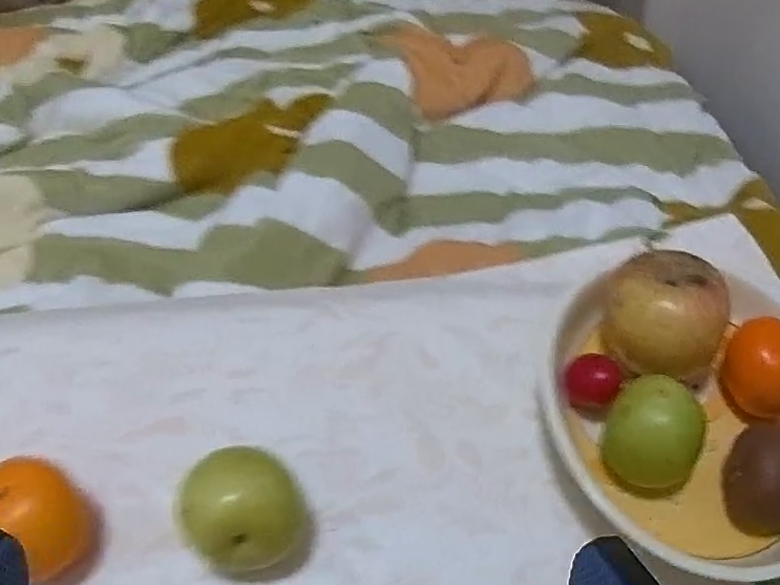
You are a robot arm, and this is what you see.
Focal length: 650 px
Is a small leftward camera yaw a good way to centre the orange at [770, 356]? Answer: No.
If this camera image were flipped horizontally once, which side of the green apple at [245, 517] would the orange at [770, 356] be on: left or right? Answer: Left.
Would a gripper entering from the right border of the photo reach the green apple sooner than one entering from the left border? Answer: No.
